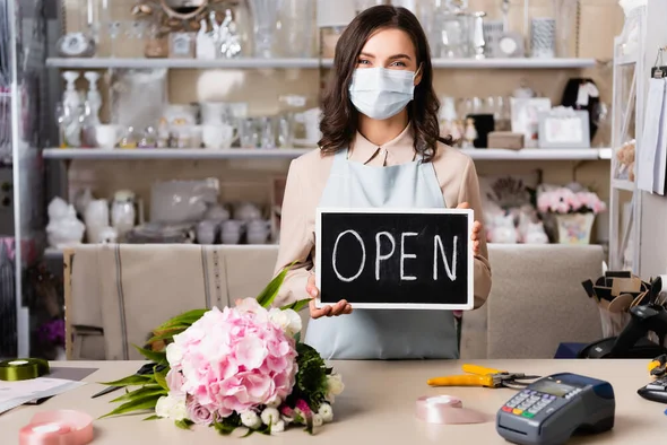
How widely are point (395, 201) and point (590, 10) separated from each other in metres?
2.91

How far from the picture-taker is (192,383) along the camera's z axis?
4.55 ft

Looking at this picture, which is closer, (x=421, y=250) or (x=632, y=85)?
(x=421, y=250)

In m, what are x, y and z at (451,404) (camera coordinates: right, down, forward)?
(0.19, 0.30, 1.48)

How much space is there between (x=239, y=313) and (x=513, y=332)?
162 cm

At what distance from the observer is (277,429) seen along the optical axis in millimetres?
1403

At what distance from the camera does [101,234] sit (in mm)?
4341

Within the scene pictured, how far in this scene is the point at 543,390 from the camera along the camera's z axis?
1.40 metres

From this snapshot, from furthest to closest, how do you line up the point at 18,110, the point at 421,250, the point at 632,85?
the point at 18,110 → the point at 632,85 → the point at 421,250

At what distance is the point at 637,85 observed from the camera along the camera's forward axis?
3.34 metres

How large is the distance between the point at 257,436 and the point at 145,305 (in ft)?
4.85

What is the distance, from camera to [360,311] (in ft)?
6.56

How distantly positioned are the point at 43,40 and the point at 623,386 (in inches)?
140

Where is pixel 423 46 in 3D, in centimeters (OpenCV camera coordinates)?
(21, -40, 205)

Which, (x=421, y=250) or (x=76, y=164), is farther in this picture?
(x=76, y=164)

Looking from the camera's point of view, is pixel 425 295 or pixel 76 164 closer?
pixel 425 295

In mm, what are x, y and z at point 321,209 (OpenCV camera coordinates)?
(-23, -25, 1702)

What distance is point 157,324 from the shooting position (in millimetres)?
2787

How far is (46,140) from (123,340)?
1998 millimetres

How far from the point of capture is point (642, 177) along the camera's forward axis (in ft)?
10.3

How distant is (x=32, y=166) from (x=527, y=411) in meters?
3.49

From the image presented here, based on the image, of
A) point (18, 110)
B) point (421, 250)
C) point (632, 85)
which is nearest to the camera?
point (421, 250)

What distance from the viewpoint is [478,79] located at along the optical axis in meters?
4.52
